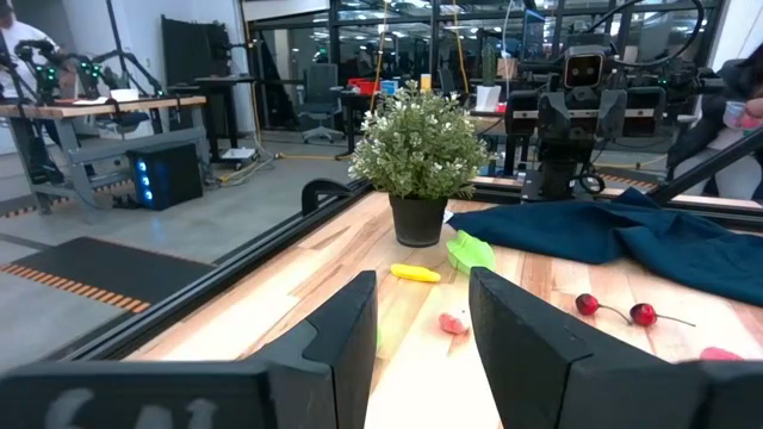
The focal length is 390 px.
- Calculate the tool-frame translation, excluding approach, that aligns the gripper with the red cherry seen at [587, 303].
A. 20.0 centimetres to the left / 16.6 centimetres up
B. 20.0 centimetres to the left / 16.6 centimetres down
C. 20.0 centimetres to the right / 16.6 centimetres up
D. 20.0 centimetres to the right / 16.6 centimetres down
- D
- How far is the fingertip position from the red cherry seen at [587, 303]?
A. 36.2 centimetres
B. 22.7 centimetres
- A
